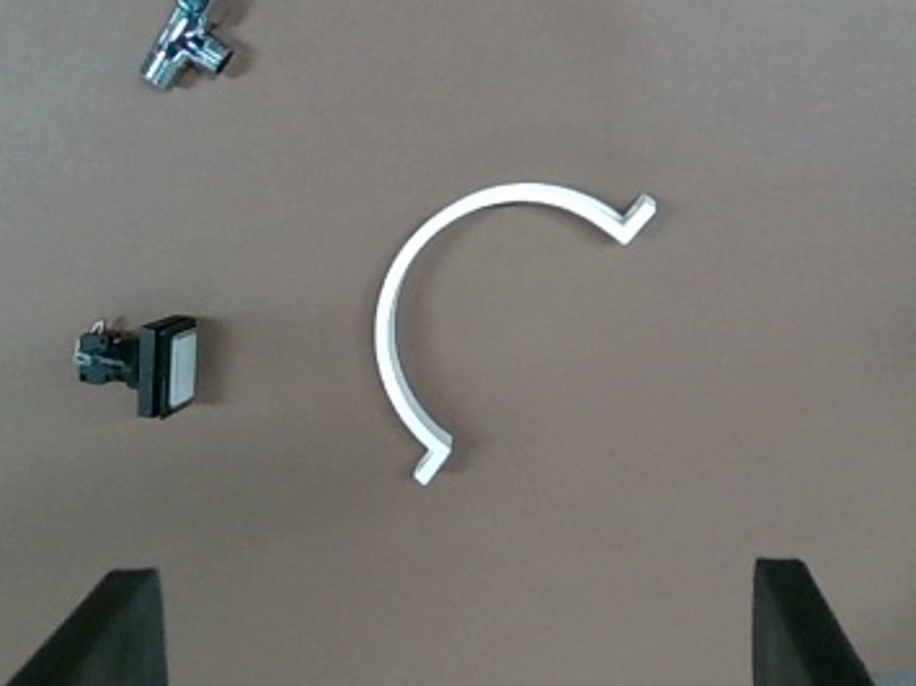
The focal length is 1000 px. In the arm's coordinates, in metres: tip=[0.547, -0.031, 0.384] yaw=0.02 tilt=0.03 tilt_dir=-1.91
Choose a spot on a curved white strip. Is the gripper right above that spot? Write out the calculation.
Curved white strip: pixel (514, 194)
Going straight down, the gripper lands at: (515, 239)
Error right in the image ~ 0.001 m
Error up in the image ~ 0.026 m
Image right, in the arm's axes = (cos(yaw), sin(yaw)) = (cos(0.02), sin(0.02)) = (1.000, 0.020)
Image up, in the arm's axes = (-sin(yaw), cos(yaw)) = (-0.020, 1.000)
Move = error right * image right + error up * image up = 0.001 * (1.000, 0.020) + 0.026 * (-0.020, 1.000) = (0.000, 0.026) m
New position = tip + move = (0.547, -0.031) + (0.000, 0.026) = (0.547, -0.005) m
Length of the move = sqrt(0.000**2 + 0.026**2) = 0.026 m
Lined up (within 0.02 m)? 0.026 >= 0.02, so no
